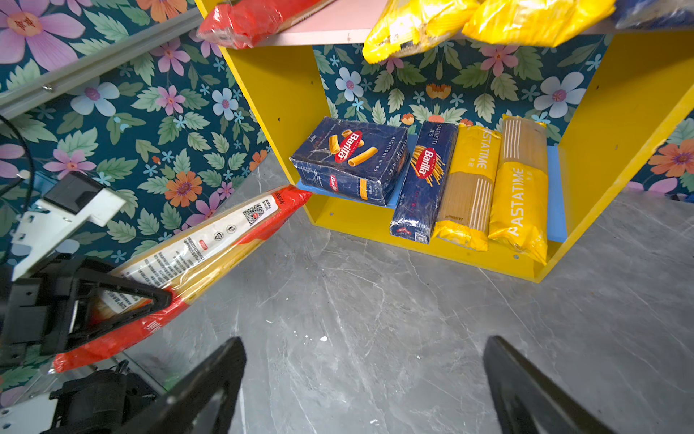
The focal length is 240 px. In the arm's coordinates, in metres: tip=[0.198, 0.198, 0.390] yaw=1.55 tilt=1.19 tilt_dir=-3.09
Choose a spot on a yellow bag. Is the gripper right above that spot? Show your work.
Yellow bag: at (461, 226)
Spot straight below the gripper: (408, 412)
Offset right in the image ≈ 0.111 m
Offset up in the image ≈ 0.190 m
Image right, in the arm's axes = (cos(yaw), sin(yaw)) = (cos(1.55), sin(1.55)) = (0.021, 1.000)
Image up, in the arm's axes = (-sin(yaw), cos(yaw)) = (-1.000, 0.021)
Move = offset right · image right + offset up · image up = 0.111 · (0.021, 1.000) + 0.190 · (-1.000, 0.021) = (-0.188, 0.115) m
New position = tip + move = (0.198, 0.198) + (-0.188, 0.115) = (0.010, 0.313) m
Distance to move = √((-0.188)² + 0.115²) = 0.220 m
Lined up (within 0.02 m)? 0.220 ≥ 0.02, so no
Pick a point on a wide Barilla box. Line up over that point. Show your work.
Wide Barilla box: at (350, 158)
Spot straight below the gripper: (408, 412)
Offset right in the image ≈ -0.050 m
Offset up in the image ≈ 0.337 m
Image right, in the arm's axes = (cos(yaw), sin(yaw)) = (cos(1.55), sin(1.55)) = (0.021, 1.000)
Image up, in the arm's axes = (-sin(yaw), cos(yaw)) = (-1.000, 0.021)
Move = offset right · image right + offset up · image up = -0.050 · (0.021, 1.000) + 0.337 · (-1.000, 0.021) = (-0.338, -0.043) m
New position = tip + move = (0.198, 0.198) + (-0.338, -0.043) = (-0.140, 0.155) m
Distance to move = √((-0.338)² + (-0.043)²) = 0.341 m
Lined up before the move (within 0.02 m)? 0.341 ≥ 0.02, so no
